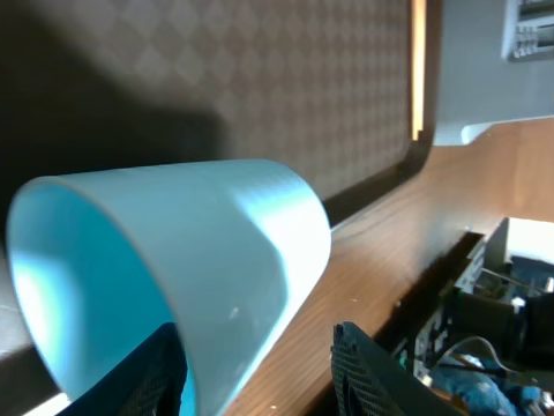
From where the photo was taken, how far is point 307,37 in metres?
0.201

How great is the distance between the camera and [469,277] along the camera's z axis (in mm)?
498

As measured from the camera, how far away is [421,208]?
1.307ft

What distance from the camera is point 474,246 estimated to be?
54.3 cm

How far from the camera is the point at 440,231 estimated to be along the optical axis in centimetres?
46.4

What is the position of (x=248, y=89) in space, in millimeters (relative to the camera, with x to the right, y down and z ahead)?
(-13, -55, 173)

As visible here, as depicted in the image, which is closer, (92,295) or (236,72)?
(92,295)

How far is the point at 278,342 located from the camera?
229 mm

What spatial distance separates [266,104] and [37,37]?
4.03 inches

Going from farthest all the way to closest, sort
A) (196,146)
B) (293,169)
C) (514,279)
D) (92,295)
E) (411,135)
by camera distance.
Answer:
1. (514,279)
2. (411,135)
3. (293,169)
4. (196,146)
5. (92,295)

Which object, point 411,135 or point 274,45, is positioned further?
point 411,135

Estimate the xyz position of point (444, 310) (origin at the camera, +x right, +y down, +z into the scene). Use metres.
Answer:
(0.178, 0.109, 0.408)

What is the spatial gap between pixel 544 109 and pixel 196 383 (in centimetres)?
35.6

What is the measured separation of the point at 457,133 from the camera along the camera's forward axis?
0.365 meters

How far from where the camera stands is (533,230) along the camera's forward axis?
3.564m

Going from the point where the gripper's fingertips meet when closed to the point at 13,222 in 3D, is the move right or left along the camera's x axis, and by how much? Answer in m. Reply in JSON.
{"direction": "left", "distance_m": 0.065}

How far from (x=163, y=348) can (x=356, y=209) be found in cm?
20.1

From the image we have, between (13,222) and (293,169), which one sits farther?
(293,169)

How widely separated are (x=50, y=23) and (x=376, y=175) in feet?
0.776

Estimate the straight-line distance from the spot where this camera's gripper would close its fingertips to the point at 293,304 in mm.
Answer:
16

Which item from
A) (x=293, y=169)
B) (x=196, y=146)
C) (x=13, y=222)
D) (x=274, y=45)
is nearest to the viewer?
(x=13, y=222)

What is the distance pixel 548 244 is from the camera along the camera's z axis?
348.7 cm

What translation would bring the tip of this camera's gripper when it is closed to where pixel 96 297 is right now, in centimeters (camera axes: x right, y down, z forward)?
(-5.3, -0.4, 2.5)

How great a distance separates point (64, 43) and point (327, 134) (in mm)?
154

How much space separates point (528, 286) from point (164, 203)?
11.514 feet

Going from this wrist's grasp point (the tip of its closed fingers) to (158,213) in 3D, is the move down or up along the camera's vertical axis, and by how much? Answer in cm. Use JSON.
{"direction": "up", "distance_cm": 3.3}

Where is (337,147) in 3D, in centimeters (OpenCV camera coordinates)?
(3.8, -3.9, 24.2)
